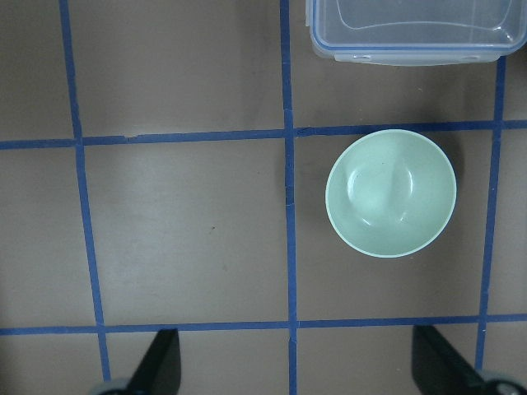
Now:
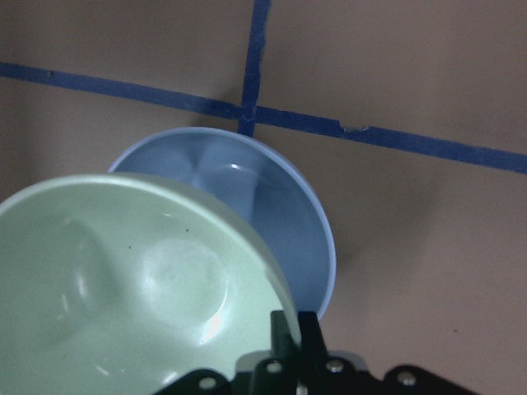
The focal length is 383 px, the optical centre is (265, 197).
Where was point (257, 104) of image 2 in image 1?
[82, 136]
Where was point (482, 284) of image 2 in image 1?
[214, 197]
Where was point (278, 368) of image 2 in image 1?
on the gripper
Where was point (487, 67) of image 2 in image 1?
[176, 98]
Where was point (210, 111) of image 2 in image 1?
[59, 145]
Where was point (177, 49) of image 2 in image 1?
[35, 118]
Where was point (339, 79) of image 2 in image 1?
[117, 116]
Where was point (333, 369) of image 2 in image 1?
on the gripper
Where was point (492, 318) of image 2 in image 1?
[225, 213]
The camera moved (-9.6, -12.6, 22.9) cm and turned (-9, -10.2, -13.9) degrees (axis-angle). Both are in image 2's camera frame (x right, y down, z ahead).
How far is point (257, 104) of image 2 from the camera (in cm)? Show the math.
Match in image 1: (82, 136)
Lens distortion: small
Without the rotation = (82, 136) rotated by (9, 10.2, 13.9) degrees = (180, 44)
Parallax in x = 180 − 257 = -77 px
Pixels from centre = 180 − 265 = -85 px
Depth = (focal length × move right − pixels from centre × move ahead) ÷ parallax = (383 × (-9.6) − (-85) × 22.9) ÷ (-77) = (-3676.8 − (-1946.5)) ÷ (-77) = -1730.3 ÷ (-77) = 22.5 cm
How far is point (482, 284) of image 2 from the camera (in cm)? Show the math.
Match in image 1: (214, 197)
Lens distortion: small
Without the rotation = (214, 197) rotated by (9, 10.2, 13.9) degrees = (291, 133)
Parallax in x = 291 − 482 = -191 px
Pixels from centre = 291 − 265 = 26 px
Depth = (focal length × move right − pixels from centre × move ahead) ÷ parallax = (383 × (-9.6) − 26 × 22.9) ÷ (-191) = (-3676.8 − 595.4) ÷ (-191) = -4272.2 ÷ (-191) = 22.4 cm
